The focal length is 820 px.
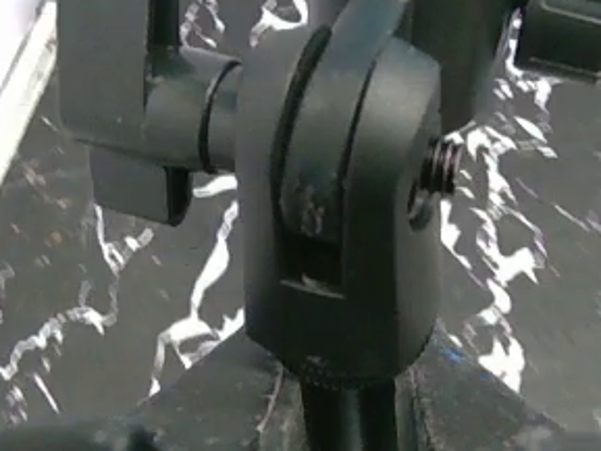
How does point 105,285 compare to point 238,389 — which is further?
point 105,285

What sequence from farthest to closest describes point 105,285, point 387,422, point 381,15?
point 105,285 > point 387,422 > point 381,15

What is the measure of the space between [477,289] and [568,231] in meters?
0.052

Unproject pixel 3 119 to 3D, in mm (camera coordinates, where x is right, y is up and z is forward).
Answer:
(-154, 56, 433)

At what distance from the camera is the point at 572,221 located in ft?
1.202

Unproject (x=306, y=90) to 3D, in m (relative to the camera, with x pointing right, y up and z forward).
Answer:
(0.001, 0.012, 0.071)

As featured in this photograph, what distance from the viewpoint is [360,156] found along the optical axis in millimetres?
68

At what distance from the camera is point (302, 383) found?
0.096 m

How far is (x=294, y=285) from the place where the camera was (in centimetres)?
8.0

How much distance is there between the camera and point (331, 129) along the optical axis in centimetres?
6.9

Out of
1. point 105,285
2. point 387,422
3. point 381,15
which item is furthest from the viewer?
point 105,285

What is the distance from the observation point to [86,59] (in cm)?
8.9

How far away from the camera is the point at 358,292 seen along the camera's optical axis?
0.078 metres

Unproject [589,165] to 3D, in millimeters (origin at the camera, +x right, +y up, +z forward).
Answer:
(139, 29, 381)

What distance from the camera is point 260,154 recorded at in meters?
0.072

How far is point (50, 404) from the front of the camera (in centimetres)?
34.8

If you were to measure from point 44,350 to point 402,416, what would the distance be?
0.983ft

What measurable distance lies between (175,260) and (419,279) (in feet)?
0.995

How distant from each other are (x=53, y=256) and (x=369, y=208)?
336 millimetres

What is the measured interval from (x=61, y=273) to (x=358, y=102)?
1.091 ft

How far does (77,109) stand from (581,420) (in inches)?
11.12
